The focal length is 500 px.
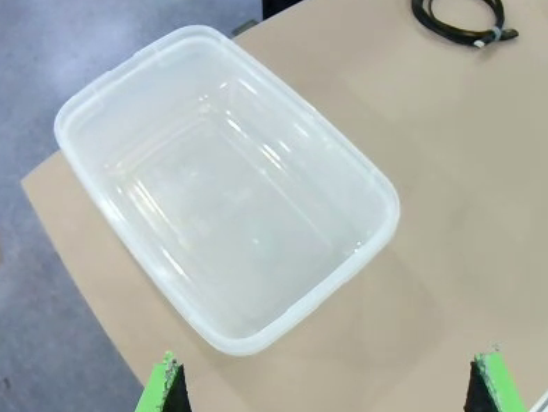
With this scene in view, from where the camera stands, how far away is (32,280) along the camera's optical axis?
1.522m

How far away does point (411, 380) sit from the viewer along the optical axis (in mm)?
466

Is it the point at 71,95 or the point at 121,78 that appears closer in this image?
the point at 121,78

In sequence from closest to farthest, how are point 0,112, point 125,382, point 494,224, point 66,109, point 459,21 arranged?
point 66,109
point 494,224
point 459,21
point 125,382
point 0,112

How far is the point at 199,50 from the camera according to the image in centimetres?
55.1

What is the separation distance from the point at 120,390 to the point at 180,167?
1.011 m

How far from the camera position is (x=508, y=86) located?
0.630 meters

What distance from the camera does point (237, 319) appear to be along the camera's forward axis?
50.4 cm

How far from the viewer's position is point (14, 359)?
1.403 m

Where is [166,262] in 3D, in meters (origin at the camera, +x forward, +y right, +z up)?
(0.532, -0.116, -0.059)

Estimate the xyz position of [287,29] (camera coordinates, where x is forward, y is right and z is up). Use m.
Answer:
(0.692, 0.015, 0.251)

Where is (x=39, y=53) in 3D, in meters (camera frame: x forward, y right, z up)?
(2.004, -1.041, 0.676)

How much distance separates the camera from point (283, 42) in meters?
0.682

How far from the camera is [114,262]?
0.543 m

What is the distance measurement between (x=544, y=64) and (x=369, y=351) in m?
0.496

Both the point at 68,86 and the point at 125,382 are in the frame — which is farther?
the point at 68,86

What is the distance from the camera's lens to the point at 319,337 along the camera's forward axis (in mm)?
493

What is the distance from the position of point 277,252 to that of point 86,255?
0.716ft

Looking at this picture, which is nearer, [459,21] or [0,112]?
[459,21]

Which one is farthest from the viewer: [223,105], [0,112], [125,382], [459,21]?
[0,112]

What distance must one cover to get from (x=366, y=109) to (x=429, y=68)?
0.117m

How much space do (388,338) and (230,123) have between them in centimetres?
31.3

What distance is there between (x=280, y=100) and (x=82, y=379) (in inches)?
47.62
